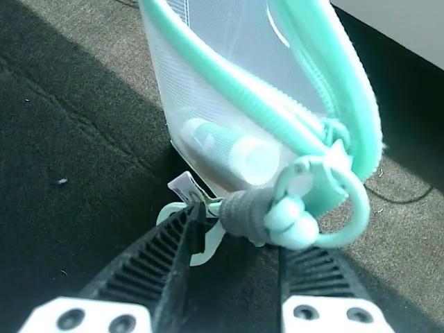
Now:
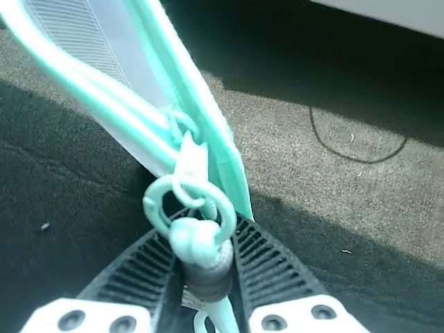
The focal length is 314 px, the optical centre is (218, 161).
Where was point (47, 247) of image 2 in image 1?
[60, 202]
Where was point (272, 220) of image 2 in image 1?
hidden
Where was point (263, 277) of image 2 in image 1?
moved
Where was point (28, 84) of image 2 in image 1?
[75, 36]
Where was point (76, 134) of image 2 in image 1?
[113, 99]
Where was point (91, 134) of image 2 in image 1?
[128, 103]
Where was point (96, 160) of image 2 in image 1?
[128, 129]
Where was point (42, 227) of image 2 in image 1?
[59, 182]
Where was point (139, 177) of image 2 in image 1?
[165, 158]
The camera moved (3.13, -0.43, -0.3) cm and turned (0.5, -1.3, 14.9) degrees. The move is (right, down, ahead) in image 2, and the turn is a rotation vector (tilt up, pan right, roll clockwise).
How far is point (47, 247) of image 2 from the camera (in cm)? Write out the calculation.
Same point in image 1: (60, 202)
Lens distortion: small
With the camera's turn undone = (60, 202) rotated by (-0.5, 1.3, -14.9) degrees = (84, 242)
Disparity in x = 84 − 47 = 37 px
Pixels from centre = 84 − 218 = -134 px
Depth = (focal length × move right − pixels from centre × move ahead) / disparity = (314 × 3.13 − (-134) × (-0.3)) / 37 = (982.82 − 40.2) / 37 = 942.62 / 37 = 25.5 cm
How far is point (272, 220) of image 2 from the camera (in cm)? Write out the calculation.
Same point in image 1: hidden, so can't triangulate
Estimated depth ≈ 27.0 cm
